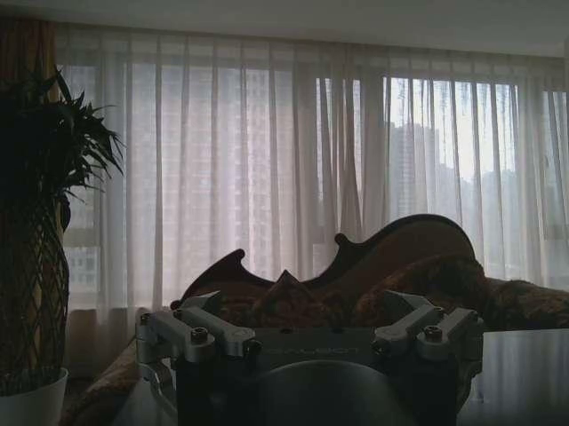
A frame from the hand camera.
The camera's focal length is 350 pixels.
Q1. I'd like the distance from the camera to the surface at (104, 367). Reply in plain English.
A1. In this image, the depth of the surface at (104, 367) is roughly 218.6 centimetres.

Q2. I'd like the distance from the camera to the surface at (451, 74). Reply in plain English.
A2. In this image, the depth of the surface at (451, 74) is roughly 268.3 centimetres.

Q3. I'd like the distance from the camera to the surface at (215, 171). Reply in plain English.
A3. In this image, the depth of the surface at (215, 171) is roughly 238.4 centimetres.

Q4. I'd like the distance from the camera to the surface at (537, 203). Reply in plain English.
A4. In this image, the depth of the surface at (537, 203) is roughly 273.5 centimetres.

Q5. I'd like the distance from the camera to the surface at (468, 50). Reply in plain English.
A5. In this image, the depth of the surface at (468, 50) is roughly 249.8 centimetres.

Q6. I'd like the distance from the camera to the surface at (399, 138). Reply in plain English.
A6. In this image, the depth of the surface at (399, 138) is roughly 261.4 centimetres.

